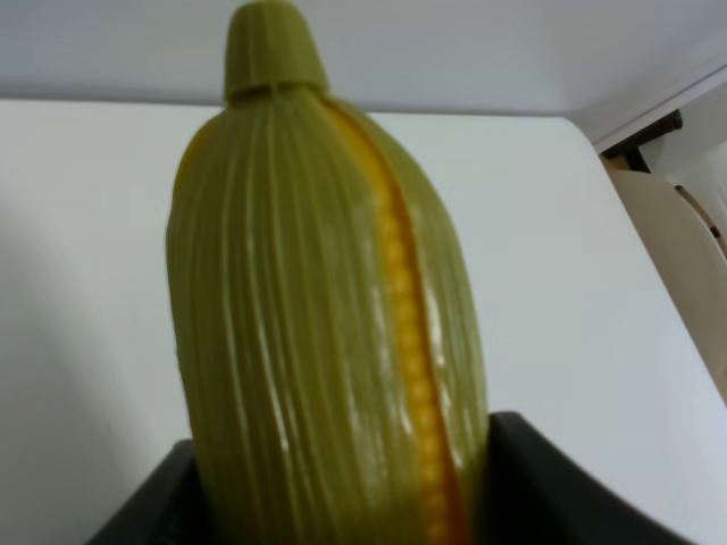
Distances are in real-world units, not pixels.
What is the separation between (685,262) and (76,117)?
1.28m

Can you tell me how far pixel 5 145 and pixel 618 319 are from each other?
32.8 centimetres

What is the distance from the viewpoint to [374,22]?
0.30m

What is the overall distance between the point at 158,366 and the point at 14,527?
2.63 inches

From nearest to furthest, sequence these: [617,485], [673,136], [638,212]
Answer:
[617,485], [638,212], [673,136]

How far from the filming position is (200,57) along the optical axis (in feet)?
0.93

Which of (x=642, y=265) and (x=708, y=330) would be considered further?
(x=708, y=330)

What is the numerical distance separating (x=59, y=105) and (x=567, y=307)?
272 millimetres

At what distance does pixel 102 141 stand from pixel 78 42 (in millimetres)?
37

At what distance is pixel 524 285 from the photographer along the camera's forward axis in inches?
14.77

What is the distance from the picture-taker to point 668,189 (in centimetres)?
140.8

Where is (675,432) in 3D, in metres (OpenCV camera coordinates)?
(0.171, 0.087, 0.389)

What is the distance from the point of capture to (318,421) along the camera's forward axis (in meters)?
0.08

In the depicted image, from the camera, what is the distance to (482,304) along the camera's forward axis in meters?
0.35

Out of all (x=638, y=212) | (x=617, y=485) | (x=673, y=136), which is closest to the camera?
(x=617, y=485)

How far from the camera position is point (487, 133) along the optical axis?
41.9cm

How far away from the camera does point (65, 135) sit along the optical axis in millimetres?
261

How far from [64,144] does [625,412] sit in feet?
0.99

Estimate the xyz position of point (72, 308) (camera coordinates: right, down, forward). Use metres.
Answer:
(-0.101, 0.011, 0.237)

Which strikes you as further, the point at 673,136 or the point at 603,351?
the point at 673,136

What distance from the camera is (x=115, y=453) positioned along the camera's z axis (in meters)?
0.23

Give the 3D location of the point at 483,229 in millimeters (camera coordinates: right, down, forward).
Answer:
(62, -25, 377)

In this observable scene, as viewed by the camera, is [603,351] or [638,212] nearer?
[603,351]
